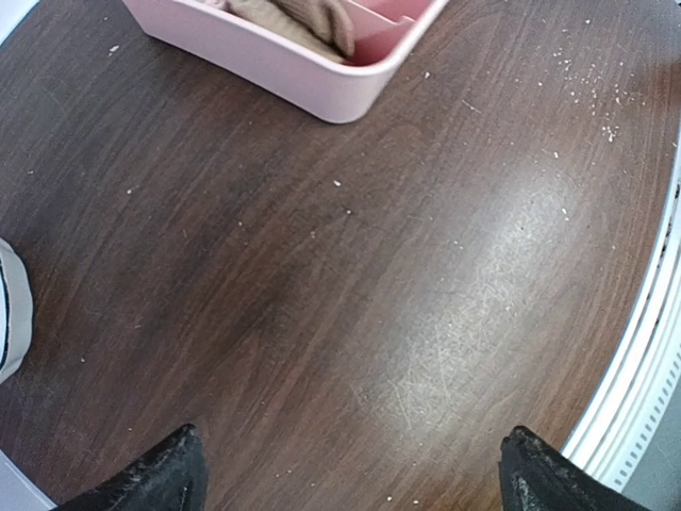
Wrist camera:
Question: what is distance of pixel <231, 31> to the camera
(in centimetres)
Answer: Approximately 17.3 centimeters

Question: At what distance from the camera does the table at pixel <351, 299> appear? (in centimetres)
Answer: Approximately 23.9 centimeters

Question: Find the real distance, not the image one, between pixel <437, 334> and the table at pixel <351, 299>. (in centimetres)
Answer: Approximately 6.6 centimeters

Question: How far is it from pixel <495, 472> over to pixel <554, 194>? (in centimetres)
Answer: Approximately 23.6 centimeters

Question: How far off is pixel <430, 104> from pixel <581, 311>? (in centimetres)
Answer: Approximately 21.4 centimeters

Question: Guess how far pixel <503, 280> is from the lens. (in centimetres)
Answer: Approximately 25.4 centimeters

